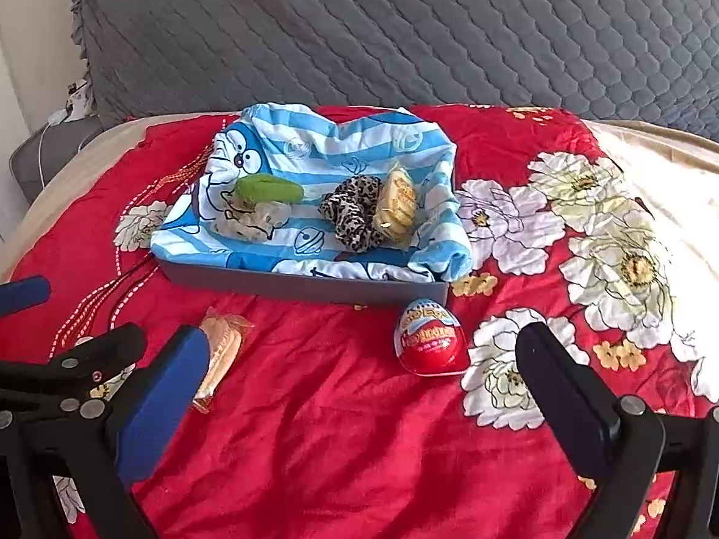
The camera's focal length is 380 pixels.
Q: If you rescaled a life-size picture of the red toy egg @ (430, 344) to the real size of the blue-and-white striped cartoon cloth @ (288, 141), would it get bigger?
A: Yes
Q: To photograph it on a seamless paper sweep, which of the red toy egg @ (430, 344) or the blue-and-white striped cartoon cloth @ (288, 141) would need the longer sheet?
A: The blue-and-white striped cartoon cloth
